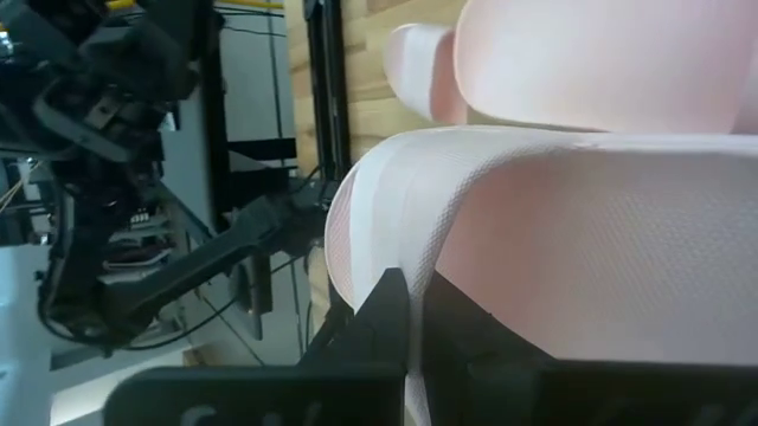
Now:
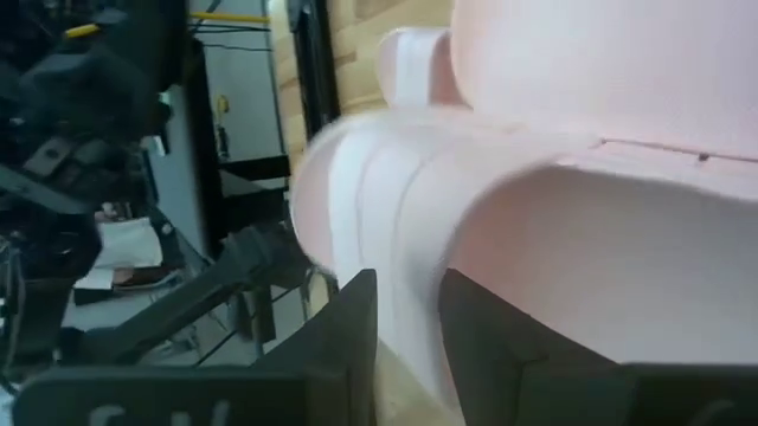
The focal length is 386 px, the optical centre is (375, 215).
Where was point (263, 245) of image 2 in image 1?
[273, 214]
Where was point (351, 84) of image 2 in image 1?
[358, 72]
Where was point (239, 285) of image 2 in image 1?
[251, 249]
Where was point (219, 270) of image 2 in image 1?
[233, 234]
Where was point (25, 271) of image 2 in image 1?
[76, 218]
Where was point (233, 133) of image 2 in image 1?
[234, 114]
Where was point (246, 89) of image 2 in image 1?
[247, 71]
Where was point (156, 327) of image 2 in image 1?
[174, 283]
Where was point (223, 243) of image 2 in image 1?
[226, 216]
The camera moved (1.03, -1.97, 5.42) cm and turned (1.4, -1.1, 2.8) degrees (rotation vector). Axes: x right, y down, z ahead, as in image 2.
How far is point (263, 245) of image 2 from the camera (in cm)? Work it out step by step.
Same point in image 1: (273, 214)
Lens distortion: small
With the camera's turn undone = (273, 214) rotated by (-1.4, 1.1, -2.8) degrees = (281, 228)
Disparity in x = 281 − 263 = 18 px
Pixels from centre = 281 − 375 = -94 px
Depth = (focal length × move right − pixels from centre × move ahead) / disparity = (386 × 1.03 − (-94) × 5.42) / 18 = (397.58 − (-509.48)) / 18 = 907.06 / 18 = 50.4 cm
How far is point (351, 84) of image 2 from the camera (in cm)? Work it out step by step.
Same point in image 1: (358, 72)
Lens distortion: small
With the camera's turn undone = (358, 72) rotated by (-1.4, 1.1, -2.8) degrees = (359, 84)
Disparity in x = 359 − 351 = 8 px, too small to triangulate
Depth by eye ≈ 52.4 cm
